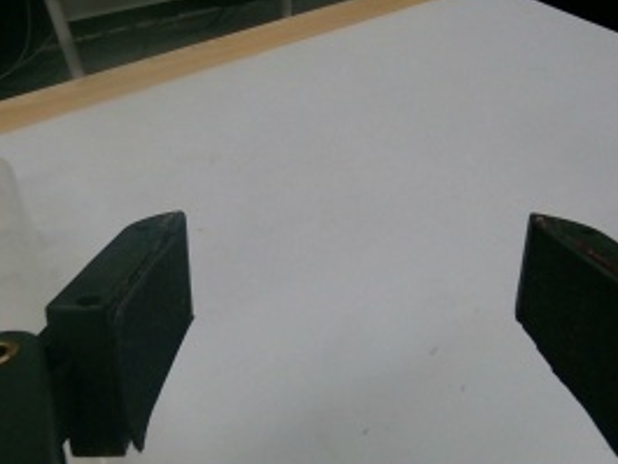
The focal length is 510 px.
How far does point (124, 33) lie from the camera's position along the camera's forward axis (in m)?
1.78

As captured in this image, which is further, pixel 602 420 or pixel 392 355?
pixel 392 355

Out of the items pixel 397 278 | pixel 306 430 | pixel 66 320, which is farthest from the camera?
pixel 397 278

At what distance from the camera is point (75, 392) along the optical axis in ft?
0.23

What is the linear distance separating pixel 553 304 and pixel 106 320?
2.93 inches

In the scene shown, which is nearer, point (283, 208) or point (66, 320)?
point (66, 320)

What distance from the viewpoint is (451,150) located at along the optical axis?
1.184 ft

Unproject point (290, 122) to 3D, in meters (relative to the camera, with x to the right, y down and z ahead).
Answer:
(-0.014, -0.084, 0.387)

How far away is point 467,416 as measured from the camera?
230 millimetres

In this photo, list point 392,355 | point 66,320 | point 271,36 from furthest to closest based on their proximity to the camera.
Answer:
point 271,36 > point 392,355 > point 66,320

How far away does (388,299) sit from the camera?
0.898 ft

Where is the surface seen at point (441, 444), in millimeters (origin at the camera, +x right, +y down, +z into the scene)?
(57, 92, 221)

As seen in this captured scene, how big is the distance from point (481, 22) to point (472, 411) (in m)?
0.41

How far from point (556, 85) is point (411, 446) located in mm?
335

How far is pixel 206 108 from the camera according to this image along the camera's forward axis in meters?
0.40

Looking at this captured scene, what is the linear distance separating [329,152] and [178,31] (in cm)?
166.6

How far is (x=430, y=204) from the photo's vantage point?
32.4 centimetres

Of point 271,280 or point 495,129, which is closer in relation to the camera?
point 271,280

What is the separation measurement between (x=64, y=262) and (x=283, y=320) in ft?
0.44

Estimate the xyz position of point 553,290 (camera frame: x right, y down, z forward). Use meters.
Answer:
(0.044, 0.010, 0.090)

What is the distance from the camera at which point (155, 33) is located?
178.7cm

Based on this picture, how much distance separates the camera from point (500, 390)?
237 millimetres

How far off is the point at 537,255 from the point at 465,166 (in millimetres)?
266
